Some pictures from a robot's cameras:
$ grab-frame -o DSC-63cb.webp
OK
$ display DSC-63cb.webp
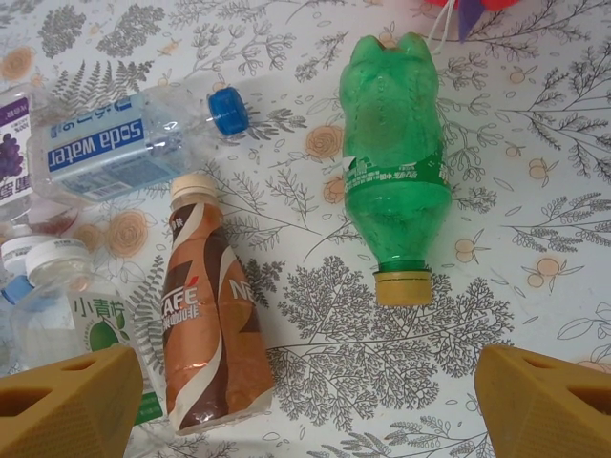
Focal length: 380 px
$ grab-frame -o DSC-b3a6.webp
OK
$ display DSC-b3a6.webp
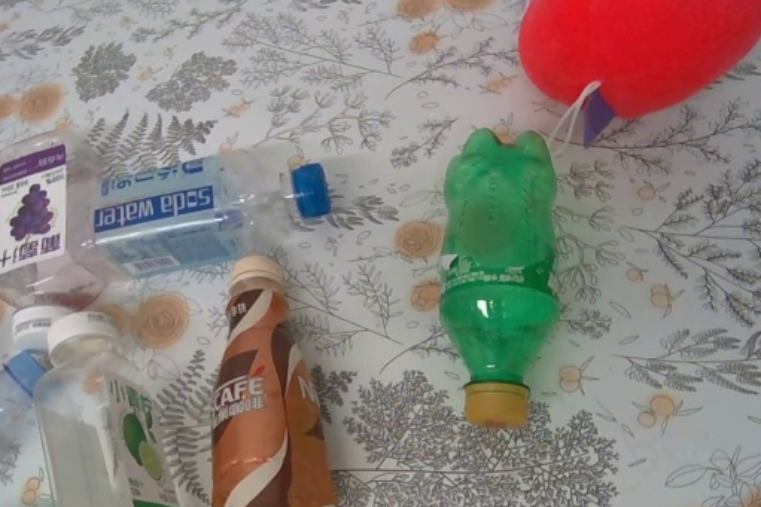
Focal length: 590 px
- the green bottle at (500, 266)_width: 0.053 m
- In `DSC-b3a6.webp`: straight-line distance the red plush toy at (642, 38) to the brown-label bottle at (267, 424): 0.270 m
